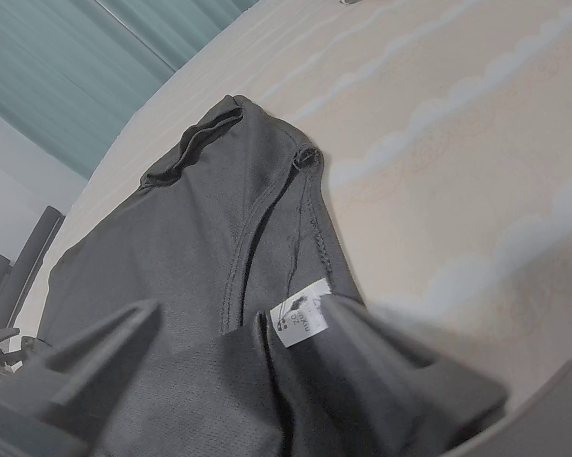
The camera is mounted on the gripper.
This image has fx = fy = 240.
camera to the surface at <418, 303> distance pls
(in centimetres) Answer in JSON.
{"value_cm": 8.8}
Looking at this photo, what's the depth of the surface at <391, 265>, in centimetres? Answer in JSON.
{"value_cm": 10.0}
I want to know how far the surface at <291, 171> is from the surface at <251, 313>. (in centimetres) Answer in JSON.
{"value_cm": 8.6}
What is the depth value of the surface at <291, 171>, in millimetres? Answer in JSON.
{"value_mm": 150}
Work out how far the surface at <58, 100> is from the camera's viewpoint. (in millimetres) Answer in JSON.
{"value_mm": 1175}
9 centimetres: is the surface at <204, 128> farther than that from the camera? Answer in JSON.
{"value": true}
